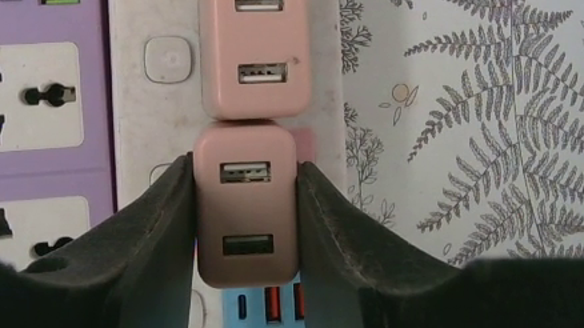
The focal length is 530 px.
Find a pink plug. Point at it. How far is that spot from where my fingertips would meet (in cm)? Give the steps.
Where the fingertips would meet: at (247, 172), depth ≈ 14.9 cm
Pink plug: at (246, 216), depth ≈ 12.9 cm
Forward = object depth - fingertip depth = 12.9 - 14.9 = -2.0 cm
Right of the fingertips ≈ 0.0 cm
Down from the fingertips ≈ 0.8 cm
Distance = √(forward² + right² + down²) = √((-2.0)² + 0.0² + 0.8²) = 2.2 cm
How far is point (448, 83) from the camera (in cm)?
21.8
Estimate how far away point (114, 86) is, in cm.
17.1
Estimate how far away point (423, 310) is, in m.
0.044
